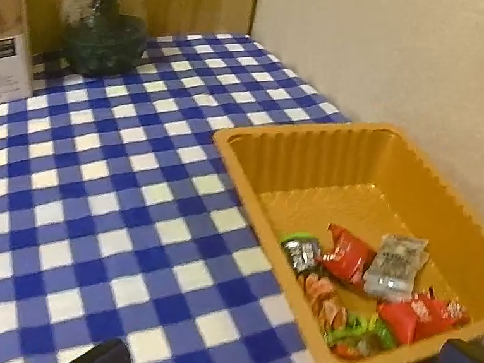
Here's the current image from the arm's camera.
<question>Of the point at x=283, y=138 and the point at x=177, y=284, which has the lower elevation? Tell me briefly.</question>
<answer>The point at x=177, y=284 is lower.</answer>
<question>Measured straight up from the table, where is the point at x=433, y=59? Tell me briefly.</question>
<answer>It's 0.138 m up.</answer>
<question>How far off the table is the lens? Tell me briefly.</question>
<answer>It's 0.303 m up.</answer>
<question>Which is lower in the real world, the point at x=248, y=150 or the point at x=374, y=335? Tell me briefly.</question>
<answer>It's the point at x=374, y=335.</answer>
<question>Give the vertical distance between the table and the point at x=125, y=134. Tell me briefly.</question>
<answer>It's 0.000 m up.</answer>
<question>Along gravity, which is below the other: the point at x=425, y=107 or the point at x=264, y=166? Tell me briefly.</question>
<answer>The point at x=264, y=166 is lower.</answer>
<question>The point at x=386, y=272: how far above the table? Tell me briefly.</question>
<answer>It's 0.026 m up.</answer>
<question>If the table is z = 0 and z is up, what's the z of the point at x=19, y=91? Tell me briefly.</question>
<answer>It's 0.016 m up.</answer>
